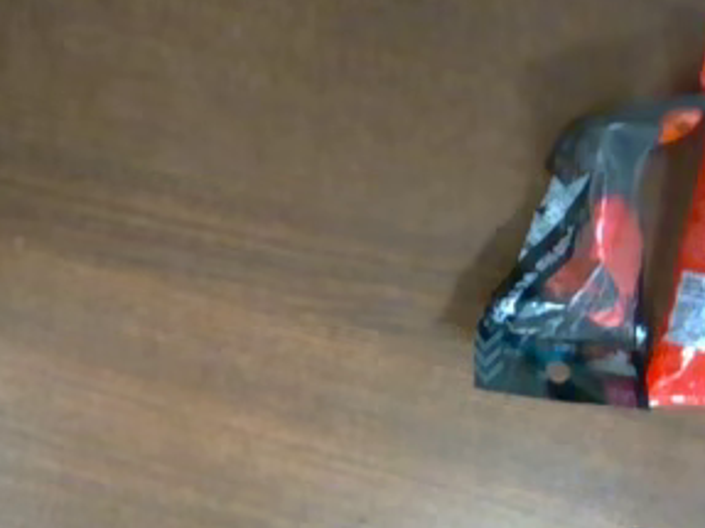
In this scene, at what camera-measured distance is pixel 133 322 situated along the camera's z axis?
1.157 ft

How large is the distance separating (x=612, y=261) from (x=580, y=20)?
0.108 metres

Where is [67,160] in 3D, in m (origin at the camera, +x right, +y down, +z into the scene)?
(-0.128, -0.047, 0.346)

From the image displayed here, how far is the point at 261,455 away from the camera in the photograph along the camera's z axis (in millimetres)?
362

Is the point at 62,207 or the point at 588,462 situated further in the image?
the point at 588,462

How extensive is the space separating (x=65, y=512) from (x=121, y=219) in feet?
0.457

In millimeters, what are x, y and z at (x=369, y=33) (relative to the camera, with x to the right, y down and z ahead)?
(6, -101, 360)

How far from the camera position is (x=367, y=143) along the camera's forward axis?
362 millimetres

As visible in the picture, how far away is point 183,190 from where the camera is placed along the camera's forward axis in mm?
353

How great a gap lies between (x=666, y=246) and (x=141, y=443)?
24.6 cm

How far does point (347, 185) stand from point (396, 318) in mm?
63

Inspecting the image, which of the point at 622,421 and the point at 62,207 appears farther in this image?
the point at 622,421

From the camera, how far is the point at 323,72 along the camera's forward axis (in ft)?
1.175

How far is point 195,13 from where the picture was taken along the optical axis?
0.350 metres

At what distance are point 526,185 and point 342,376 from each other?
0.118m

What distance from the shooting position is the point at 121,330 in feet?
1.155

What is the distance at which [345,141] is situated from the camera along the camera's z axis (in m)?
0.361

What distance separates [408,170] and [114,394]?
16.7 cm

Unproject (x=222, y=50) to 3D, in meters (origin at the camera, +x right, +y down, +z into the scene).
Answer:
(-0.058, -0.094, 0.352)

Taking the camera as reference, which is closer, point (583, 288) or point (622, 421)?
point (583, 288)

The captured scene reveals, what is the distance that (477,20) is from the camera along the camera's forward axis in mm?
365
